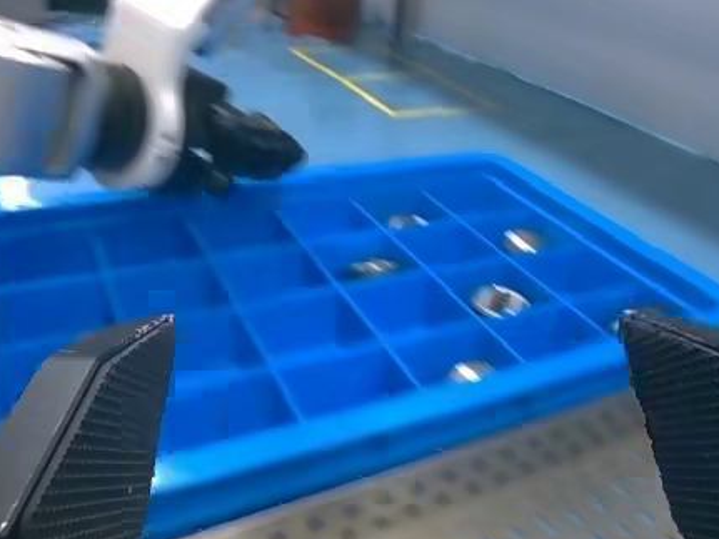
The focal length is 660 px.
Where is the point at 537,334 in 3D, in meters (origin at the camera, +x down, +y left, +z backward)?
(0.034, -0.092, -0.346)

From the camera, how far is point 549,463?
11.75 inches

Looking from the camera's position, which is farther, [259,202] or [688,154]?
[688,154]

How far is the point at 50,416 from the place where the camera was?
0.220 ft

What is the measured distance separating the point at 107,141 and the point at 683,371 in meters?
0.27

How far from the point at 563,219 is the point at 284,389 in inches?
9.58

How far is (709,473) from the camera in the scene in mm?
83

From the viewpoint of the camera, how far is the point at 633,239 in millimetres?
398

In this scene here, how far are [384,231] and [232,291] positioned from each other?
100mm

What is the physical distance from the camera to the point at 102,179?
0.31 meters

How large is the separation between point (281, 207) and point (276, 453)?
0.704 feet

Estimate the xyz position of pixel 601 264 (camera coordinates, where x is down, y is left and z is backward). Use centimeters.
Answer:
(-0.3, -14.7, -40.8)

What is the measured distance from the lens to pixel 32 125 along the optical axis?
26.6 cm

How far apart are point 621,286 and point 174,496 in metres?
0.29

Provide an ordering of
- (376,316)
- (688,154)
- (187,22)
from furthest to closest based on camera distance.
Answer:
(688,154) > (376,316) > (187,22)

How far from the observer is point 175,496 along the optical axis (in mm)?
219

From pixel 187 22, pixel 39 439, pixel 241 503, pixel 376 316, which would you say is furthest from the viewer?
pixel 376 316

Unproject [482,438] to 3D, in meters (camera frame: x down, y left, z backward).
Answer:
(0.077, -0.056, -0.303)

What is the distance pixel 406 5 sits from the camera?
1.03 metres

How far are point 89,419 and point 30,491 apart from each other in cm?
1.1

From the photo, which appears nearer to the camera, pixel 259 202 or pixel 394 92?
pixel 259 202

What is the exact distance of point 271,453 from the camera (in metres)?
0.23

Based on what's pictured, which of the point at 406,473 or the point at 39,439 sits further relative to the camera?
the point at 406,473
